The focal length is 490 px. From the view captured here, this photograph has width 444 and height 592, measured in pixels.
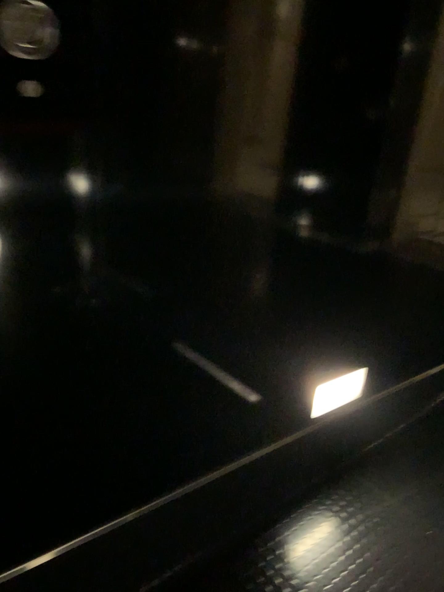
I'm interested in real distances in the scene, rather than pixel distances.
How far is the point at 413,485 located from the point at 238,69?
147 centimetres

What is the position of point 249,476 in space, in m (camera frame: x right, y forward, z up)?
(0.08, 1.44, -0.55)

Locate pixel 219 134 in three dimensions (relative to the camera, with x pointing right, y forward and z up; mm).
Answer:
(-3, 948, 301)

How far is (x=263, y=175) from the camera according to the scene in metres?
1.06

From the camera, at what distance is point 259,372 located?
130cm

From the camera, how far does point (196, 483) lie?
1279 mm

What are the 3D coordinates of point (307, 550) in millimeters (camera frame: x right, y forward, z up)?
(247, 1398, -745)

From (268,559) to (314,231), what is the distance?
0.91 m

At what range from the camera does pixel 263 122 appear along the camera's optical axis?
1.00m

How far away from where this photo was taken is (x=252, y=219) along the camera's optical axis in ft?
3.55

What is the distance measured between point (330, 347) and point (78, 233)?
93cm

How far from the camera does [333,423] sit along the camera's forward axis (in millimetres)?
1691

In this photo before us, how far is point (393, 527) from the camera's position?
150 cm

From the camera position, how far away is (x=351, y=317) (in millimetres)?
1524

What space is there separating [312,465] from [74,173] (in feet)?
4.26

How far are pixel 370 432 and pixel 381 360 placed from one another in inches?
12.5

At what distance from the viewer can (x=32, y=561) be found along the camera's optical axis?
1003 millimetres
